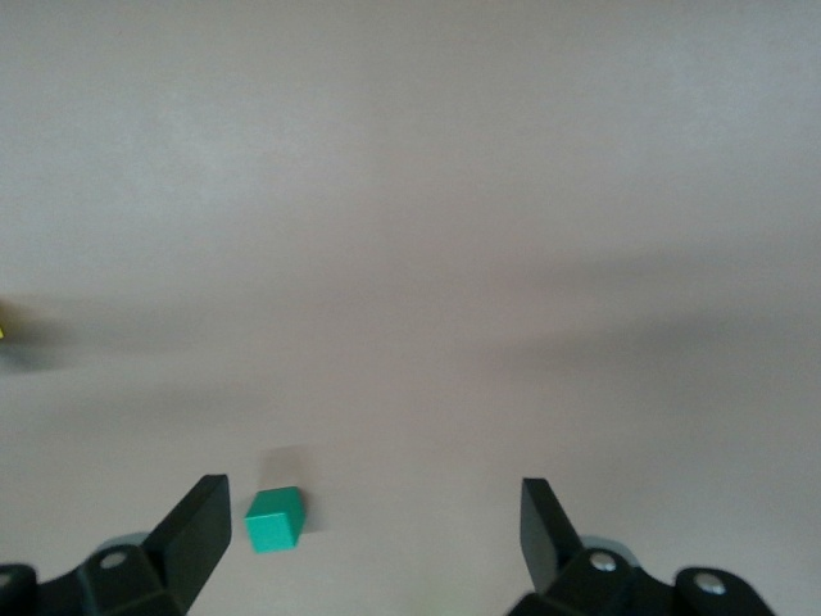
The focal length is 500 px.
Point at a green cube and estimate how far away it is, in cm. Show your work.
Location: (275, 519)
Edge pixels: (271, 491), (280, 549)
Span in pixels = √((280 − 271)² + (549 − 491)²) = 59 px
Real span ≈ 6.5 cm
Depth = focal length × real span ÷ span in pixels = 500 × 6.5 ÷ 59 = 55.1 cm
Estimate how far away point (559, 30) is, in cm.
46.2
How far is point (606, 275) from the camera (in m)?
0.518
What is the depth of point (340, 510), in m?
0.596
